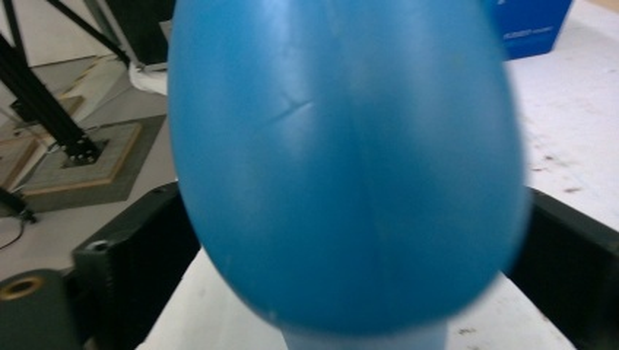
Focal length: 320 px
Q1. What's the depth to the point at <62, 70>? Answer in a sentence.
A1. It's about 232.8 centimetres away.

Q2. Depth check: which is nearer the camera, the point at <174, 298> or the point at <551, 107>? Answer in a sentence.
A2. Pretty sure it's the point at <174, 298>.

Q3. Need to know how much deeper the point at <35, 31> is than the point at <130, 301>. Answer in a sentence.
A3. That's about 213.8 centimetres.

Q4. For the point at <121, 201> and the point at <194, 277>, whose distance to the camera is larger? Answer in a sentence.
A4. I think the point at <121, 201>.

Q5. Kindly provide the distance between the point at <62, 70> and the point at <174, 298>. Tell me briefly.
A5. About 287.7 centimetres.

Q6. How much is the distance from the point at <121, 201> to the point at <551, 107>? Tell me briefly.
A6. About 136.4 centimetres.

